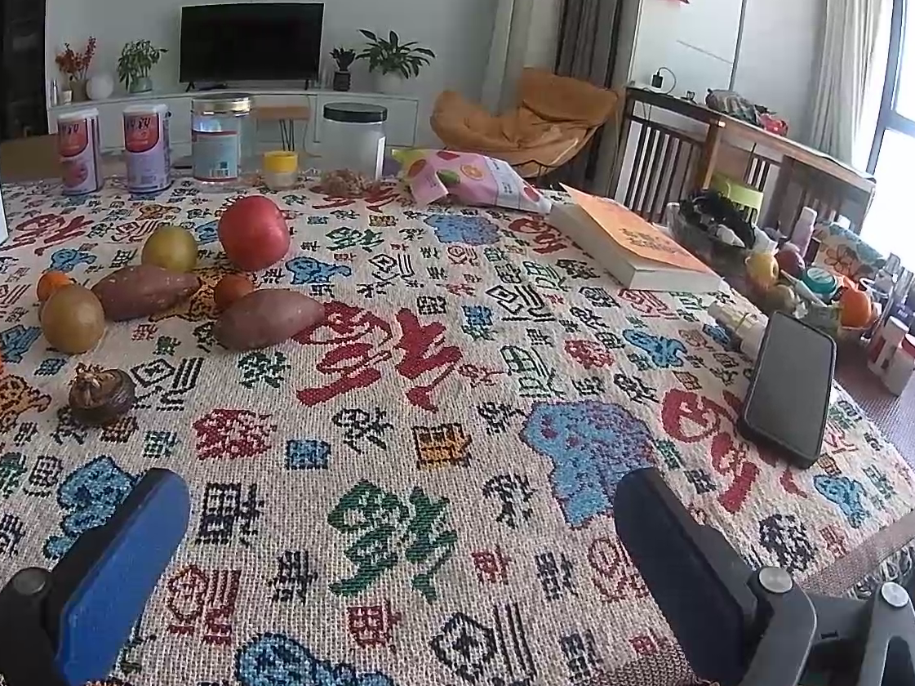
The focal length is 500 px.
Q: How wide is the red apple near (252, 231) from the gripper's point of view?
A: 6.0 centimeters
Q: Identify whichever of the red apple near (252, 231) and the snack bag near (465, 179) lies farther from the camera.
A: the snack bag
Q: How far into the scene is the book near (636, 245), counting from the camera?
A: 50.8 centimeters
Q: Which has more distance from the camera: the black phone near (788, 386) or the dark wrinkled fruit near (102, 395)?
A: the black phone
